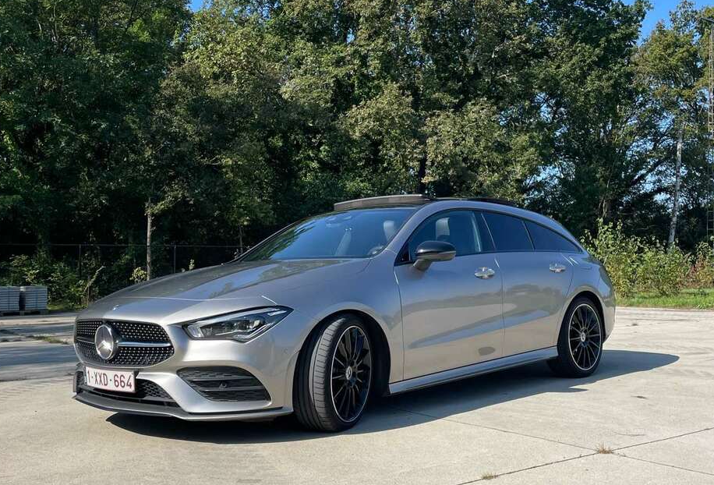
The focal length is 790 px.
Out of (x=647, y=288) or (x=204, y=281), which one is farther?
(x=647, y=288)

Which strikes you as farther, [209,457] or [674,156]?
[674,156]

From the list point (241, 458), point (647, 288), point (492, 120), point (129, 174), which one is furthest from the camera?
point (492, 120)

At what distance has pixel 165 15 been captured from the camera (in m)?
33.7

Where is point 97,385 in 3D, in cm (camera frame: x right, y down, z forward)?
(-172, 95, 525)

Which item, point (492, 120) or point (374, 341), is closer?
point (374, 341)

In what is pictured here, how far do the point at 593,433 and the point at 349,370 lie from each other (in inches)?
65.5

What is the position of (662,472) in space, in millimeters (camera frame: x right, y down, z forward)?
(1657, 1251, 4271)

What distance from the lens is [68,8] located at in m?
28.9

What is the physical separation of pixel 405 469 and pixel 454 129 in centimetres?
3014

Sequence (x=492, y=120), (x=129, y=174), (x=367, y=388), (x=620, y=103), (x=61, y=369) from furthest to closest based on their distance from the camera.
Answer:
(x=620, y=103) → (x=492, y=120) → (x=129, y=174) → (x=61, y=369) → (x=367, y=388)

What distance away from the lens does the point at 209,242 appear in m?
30.9

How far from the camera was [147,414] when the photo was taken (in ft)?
16.3

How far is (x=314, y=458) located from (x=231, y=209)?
26172 millimetres

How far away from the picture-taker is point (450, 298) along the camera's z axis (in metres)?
6.11

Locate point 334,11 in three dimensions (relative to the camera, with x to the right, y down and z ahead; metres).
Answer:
(-1.06, -10.63, 36.51)

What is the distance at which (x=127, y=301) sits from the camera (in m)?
5.41

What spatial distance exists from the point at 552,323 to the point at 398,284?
2.10 meters

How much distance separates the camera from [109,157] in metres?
28.6

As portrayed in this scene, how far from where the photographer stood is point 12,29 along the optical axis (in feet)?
85.5

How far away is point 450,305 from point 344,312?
1.09 metres

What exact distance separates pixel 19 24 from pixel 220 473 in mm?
25920

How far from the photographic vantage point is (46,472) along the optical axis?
4.41 meters
